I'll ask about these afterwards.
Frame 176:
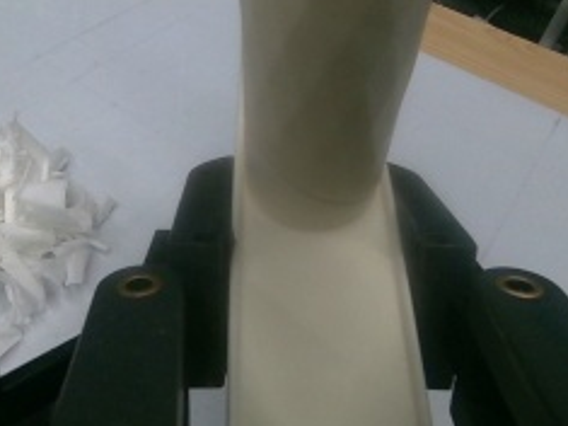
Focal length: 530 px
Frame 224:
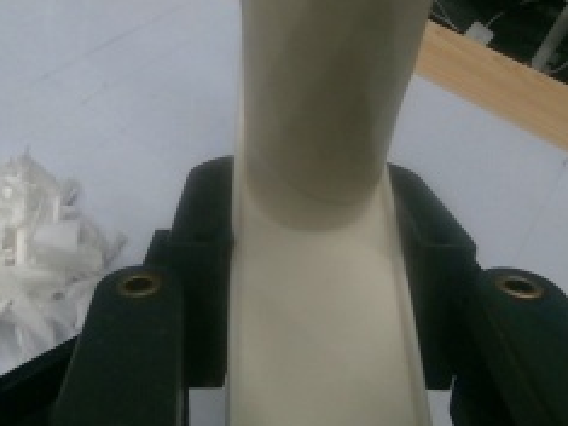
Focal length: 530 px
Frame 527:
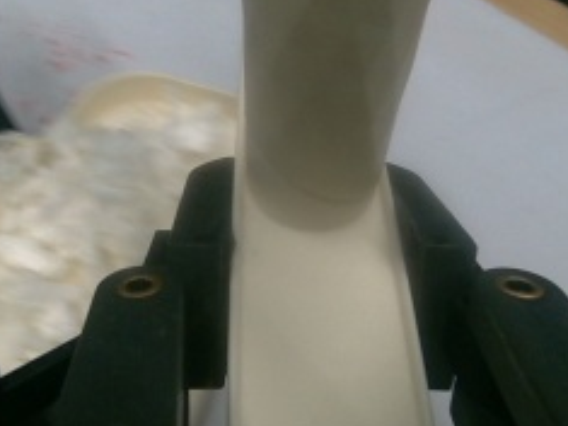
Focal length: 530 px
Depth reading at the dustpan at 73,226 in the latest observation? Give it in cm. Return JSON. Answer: {"result_cm": 21.1}
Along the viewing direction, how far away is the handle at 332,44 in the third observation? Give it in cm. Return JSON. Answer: {"result_cm": 7.2}
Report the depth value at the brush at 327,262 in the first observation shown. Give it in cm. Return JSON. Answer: {"result_cm": 8.5}
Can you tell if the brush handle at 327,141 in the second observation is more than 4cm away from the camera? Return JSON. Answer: {"result": true}
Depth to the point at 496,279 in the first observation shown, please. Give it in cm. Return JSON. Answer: {"result_cm": 7.5}
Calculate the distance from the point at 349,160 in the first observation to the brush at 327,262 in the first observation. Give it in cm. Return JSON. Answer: {"result_cm": 1.7}
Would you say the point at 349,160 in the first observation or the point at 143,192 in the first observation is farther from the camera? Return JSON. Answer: {"result": "point at 143,192 in the first observation"}
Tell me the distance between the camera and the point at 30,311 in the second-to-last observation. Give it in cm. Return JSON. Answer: {"result_cm": 17.3}
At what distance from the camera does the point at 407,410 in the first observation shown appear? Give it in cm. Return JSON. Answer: {"result_cm": 7.0}
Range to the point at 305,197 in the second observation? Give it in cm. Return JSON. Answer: {"result_cm": 9.2}
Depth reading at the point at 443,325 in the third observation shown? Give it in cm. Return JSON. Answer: {"result_cm": 8.3}
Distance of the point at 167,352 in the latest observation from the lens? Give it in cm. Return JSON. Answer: {"result_cm": 6.0}
